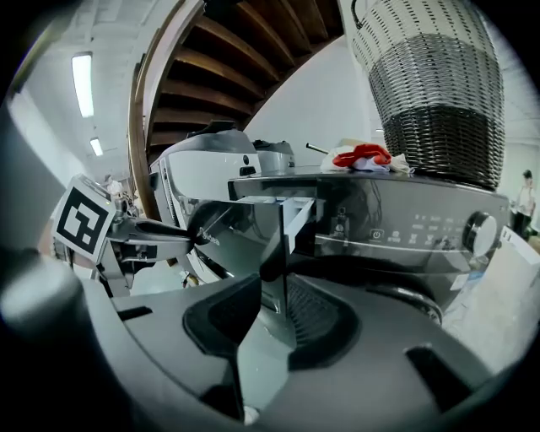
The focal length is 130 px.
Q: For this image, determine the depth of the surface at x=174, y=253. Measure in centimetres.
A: About 15.0 cm.
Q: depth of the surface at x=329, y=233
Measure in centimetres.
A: About 17.9 cm.
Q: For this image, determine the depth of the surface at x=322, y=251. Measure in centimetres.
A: About 19.2 cm.
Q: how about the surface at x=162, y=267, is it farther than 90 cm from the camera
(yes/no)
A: Yes.
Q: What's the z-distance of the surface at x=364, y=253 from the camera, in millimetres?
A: About 156 mm.
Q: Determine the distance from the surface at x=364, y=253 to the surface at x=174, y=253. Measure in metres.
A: About 0.275 m.
